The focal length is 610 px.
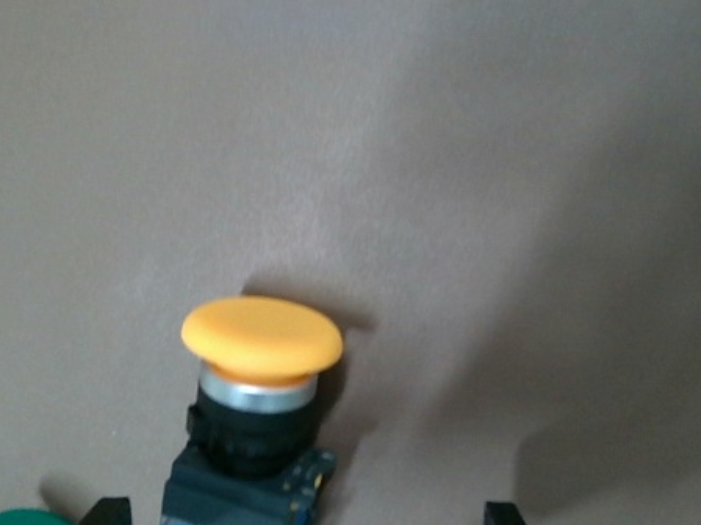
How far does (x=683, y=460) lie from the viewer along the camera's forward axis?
0.144m

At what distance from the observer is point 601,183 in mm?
142

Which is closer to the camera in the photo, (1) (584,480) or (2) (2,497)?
(1) (584,480)

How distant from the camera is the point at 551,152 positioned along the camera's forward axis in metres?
0.143

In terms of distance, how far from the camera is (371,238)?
6.14 inches

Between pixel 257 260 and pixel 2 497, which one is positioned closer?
pixel 257 260

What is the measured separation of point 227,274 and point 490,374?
0.075m

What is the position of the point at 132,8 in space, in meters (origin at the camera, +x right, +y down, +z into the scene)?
(-0.058, -0.067, 0.163)

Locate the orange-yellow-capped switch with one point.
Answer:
(246, 444)

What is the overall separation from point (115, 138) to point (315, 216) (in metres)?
0.061

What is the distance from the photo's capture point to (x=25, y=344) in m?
0.185

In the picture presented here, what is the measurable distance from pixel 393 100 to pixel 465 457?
0.306ft

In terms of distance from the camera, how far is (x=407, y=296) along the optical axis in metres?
0.156

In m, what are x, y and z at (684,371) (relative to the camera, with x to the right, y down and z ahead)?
(0.080, 0.026, 0.142)

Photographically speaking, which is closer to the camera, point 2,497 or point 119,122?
point 119,122

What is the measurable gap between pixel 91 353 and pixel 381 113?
11.0 cm

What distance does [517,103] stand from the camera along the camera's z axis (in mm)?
144

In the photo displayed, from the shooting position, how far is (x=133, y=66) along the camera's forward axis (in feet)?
0.542
